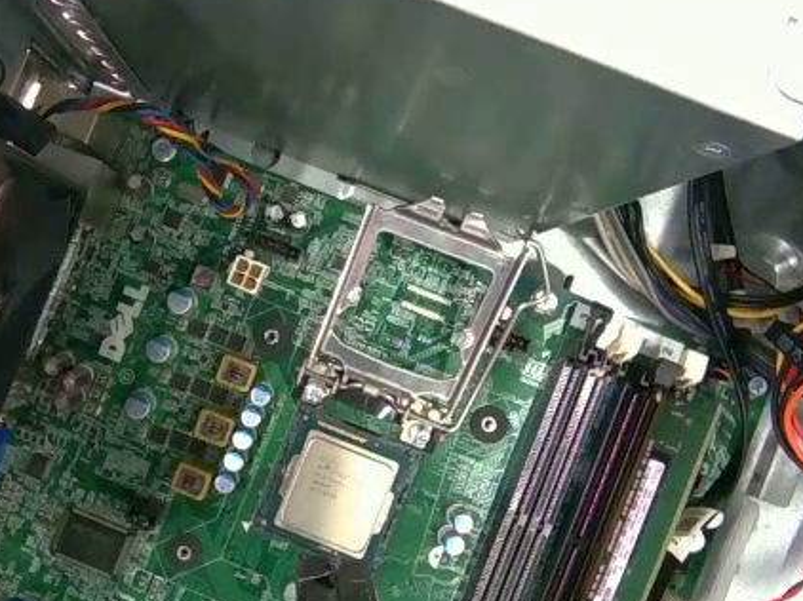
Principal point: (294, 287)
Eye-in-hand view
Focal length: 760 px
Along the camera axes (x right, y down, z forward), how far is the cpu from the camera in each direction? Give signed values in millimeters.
(13, 64, 236)
